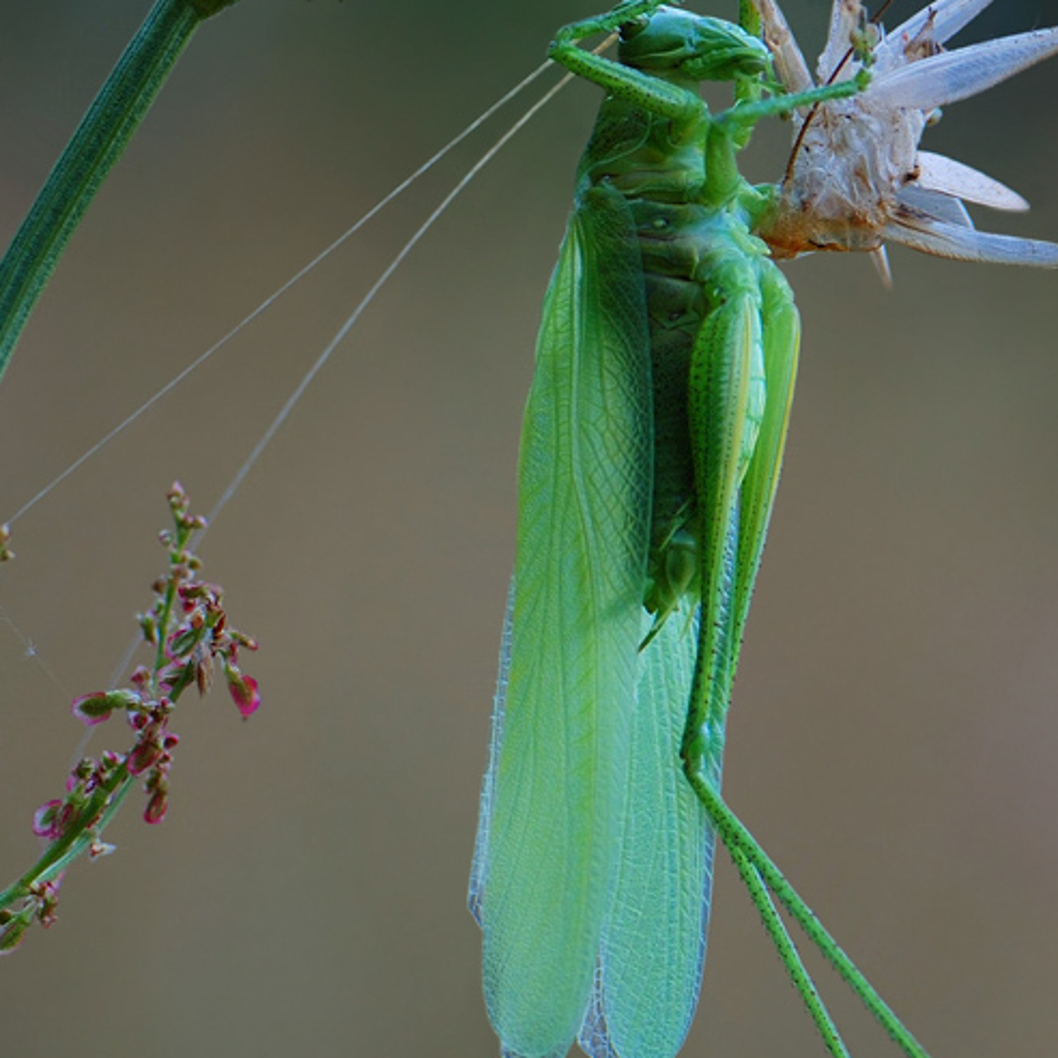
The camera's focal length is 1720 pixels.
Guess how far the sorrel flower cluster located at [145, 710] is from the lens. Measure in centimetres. Around 8 centimetres.
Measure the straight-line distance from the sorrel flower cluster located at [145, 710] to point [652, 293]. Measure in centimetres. Around 5 centimetres.
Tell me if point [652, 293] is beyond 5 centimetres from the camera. Yes.
